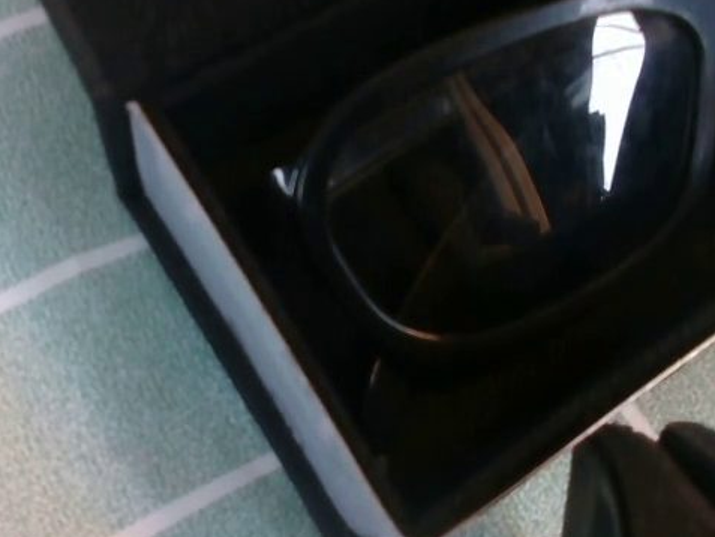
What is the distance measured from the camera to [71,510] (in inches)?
5.43

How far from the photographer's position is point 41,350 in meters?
0.14

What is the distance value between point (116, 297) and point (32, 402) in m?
0.02

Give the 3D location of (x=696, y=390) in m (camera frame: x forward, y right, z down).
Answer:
(0.155, 0.056, 0.021)

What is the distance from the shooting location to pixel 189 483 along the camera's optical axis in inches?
5.56

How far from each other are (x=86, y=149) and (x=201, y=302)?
0.03 meters

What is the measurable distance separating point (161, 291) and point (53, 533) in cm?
4.2

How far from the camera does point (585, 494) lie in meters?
0.11

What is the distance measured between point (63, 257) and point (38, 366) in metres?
0.02

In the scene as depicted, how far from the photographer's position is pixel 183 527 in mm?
139

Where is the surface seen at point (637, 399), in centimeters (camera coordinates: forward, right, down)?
(15.2, 4.6, 2.2)

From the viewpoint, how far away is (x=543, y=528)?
0.15 meters

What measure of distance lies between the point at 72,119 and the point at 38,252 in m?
0.02

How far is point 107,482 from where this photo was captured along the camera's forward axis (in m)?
0.14

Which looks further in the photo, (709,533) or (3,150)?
(3,150)

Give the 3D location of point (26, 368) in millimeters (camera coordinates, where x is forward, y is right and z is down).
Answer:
(143, -53, 16)

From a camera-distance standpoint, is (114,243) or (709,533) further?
(114,243)

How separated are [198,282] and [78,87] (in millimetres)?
43

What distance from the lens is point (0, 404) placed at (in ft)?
0.46

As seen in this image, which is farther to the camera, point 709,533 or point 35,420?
point 35,420

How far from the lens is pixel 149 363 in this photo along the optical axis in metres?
0.14
